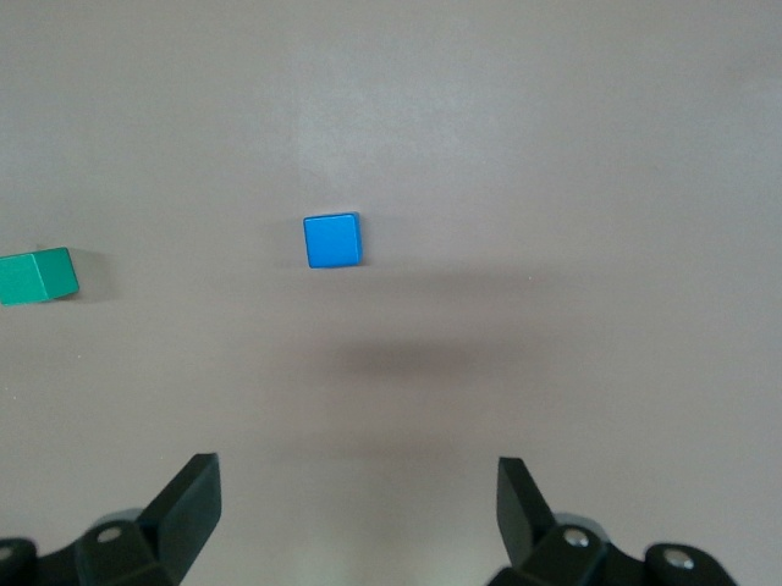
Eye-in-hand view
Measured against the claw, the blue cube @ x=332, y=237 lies left.
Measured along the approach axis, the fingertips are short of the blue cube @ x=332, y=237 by 308 millimeters.
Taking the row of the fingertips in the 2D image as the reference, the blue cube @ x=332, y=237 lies above it.
